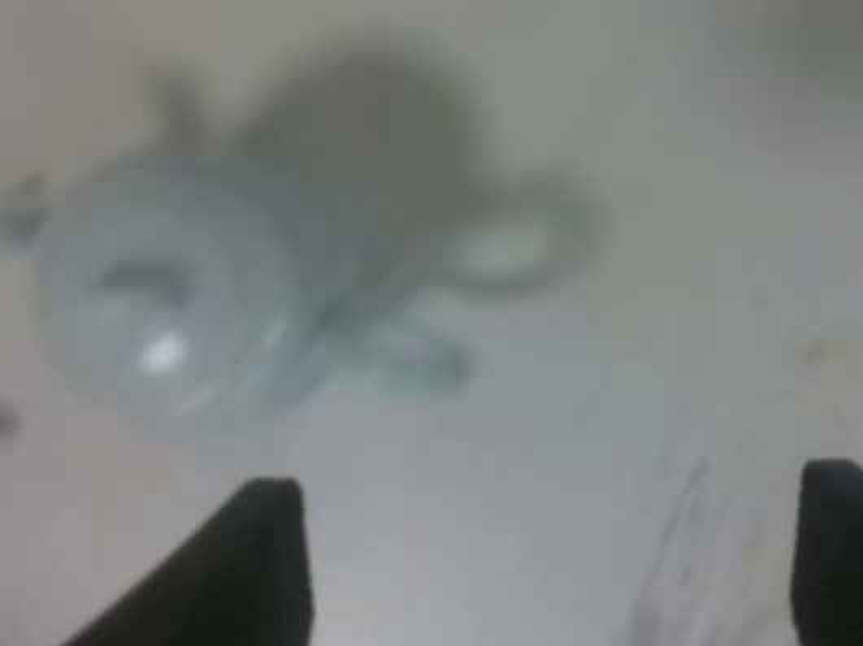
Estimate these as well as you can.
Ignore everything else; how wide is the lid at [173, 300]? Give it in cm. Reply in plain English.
The width of the lid at [173, 300] is 7.5cm.
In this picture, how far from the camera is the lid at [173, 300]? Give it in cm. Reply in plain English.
The lid at [173, 300] has a depth from the camera of 27.9cm.
